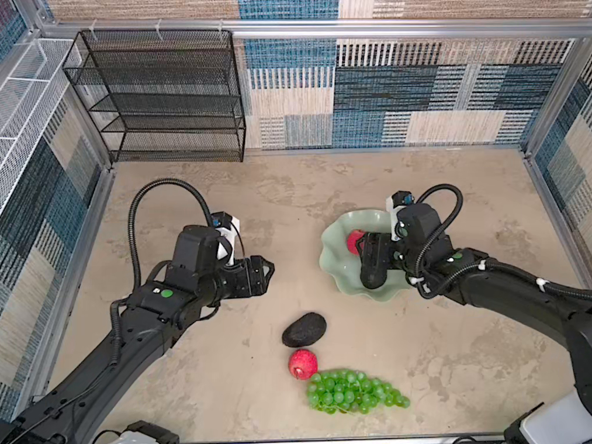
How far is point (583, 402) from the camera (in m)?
0.495
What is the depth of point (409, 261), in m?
0.762
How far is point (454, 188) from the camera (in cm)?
76.4
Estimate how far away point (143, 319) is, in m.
0.553
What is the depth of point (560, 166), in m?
1.149
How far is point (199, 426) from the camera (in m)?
0.805
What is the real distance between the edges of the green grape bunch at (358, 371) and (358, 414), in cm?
7.2
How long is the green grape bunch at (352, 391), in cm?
17.1
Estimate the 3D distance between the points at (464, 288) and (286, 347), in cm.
39.0
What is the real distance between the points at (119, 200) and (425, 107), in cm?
83.7
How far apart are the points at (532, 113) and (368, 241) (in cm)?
68.5
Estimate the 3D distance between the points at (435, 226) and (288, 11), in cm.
56.9
